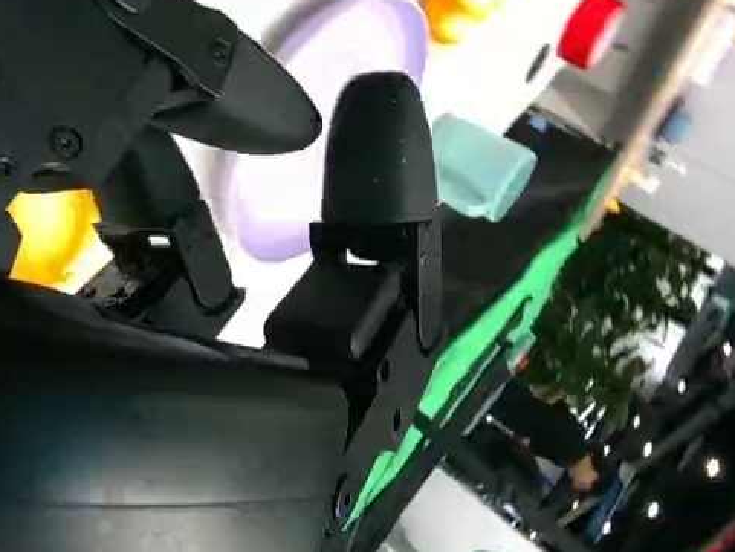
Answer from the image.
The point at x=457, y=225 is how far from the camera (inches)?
The camera is separated from the point at x=457, y=225 by 42.5in.
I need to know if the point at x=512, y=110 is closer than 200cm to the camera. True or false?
True.
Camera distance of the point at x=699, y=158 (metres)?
The point at x=699, y=158 sits 2.221m from the camera.
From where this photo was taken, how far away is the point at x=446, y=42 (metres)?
The estimated depth of the point at x=446, y=42 from the camera is 0.447m.
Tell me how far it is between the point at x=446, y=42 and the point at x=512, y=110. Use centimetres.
Taking depth into account, the point at x=446, y=42 and the point at x=512, y=110 are 35.6cm apart.
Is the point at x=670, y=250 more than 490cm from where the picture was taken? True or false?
False.
